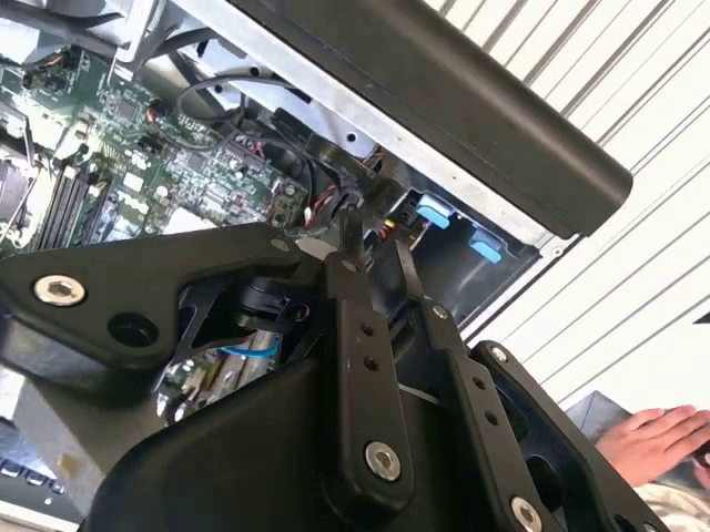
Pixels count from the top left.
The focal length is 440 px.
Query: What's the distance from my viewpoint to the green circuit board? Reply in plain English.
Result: It's roughly 35.2 cm from the lens.
